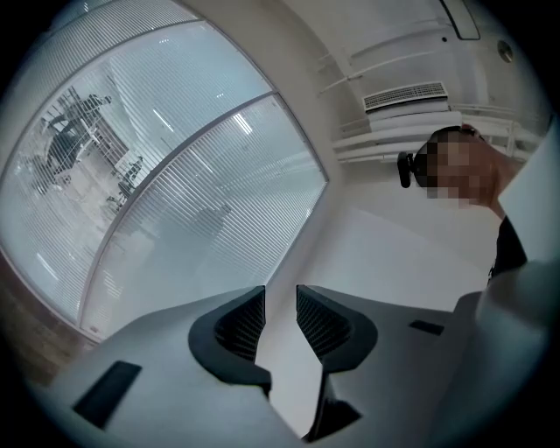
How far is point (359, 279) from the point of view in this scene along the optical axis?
0.85m

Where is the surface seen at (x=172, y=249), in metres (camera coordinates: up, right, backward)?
(-0.139, -0.541, -0.551)

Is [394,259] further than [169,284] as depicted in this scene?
Yes

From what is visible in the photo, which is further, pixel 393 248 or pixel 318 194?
pixel 318 194

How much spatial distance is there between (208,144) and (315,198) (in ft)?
3.11

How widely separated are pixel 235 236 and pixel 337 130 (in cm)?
159.3

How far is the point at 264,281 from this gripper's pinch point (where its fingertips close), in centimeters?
92.3

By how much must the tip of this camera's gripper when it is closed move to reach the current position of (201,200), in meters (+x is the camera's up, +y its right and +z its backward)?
(0.165, -0.416, -0.513)

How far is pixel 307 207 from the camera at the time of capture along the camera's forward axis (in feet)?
3.74

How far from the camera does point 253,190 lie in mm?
800

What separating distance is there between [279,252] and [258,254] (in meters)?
0.18

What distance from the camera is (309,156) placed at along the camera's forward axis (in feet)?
3.54

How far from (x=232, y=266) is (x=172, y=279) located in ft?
1.14

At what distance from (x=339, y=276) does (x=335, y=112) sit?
5.933ft

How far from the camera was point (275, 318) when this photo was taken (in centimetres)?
99.5

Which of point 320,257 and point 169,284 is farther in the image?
point 320,257

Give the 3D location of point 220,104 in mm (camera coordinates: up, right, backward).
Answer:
(685, -350, -575)

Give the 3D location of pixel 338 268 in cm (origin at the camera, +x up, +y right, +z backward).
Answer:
(-37.5, 47.1, -99.6)

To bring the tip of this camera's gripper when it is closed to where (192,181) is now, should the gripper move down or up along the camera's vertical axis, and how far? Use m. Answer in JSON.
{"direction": "up", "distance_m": 0.259}

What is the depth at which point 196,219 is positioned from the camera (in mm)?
615

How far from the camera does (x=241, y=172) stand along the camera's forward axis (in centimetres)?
73.8

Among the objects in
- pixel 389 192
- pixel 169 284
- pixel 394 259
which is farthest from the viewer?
pixel 389 192

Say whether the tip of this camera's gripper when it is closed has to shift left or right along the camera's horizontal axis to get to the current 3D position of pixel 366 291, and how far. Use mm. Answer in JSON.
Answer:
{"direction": "right", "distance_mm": 593}

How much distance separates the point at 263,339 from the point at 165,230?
3.691 ft

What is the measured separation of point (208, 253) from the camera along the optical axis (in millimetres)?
671

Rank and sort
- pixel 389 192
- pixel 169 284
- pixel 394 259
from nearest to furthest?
pixel 169 284
pixel 394 259
pixel 389 192

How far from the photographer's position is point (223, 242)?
2.363ft
